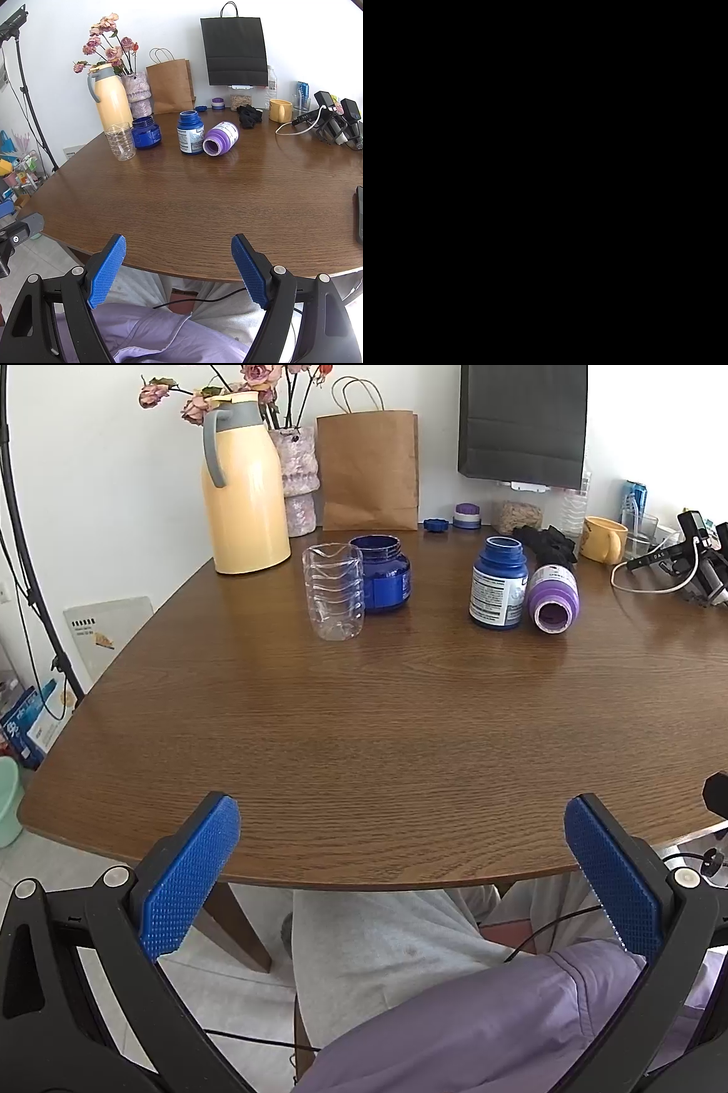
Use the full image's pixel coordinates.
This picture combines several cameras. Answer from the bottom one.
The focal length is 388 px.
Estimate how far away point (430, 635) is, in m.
0.428
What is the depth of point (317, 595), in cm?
37.9
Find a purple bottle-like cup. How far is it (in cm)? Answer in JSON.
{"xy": [553, 594], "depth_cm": 39.9}
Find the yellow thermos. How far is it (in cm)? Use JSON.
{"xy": [244, 485], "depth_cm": 50.8}
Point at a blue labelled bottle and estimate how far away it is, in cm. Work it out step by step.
Position in the image: (498, 582)
Edges: (471, 578), (526, 586)
Span in pixels = sqrt((526 - 471)^2 + (586 - 578)^2) = 56 px
Actual span: about 6.2 cm
Depth = focal length * actual span / span in pixels = 388 * 6.2 / 56 = 43.0 cm
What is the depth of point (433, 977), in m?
0.255
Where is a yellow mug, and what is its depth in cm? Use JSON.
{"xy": [603, 538], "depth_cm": 63.0}
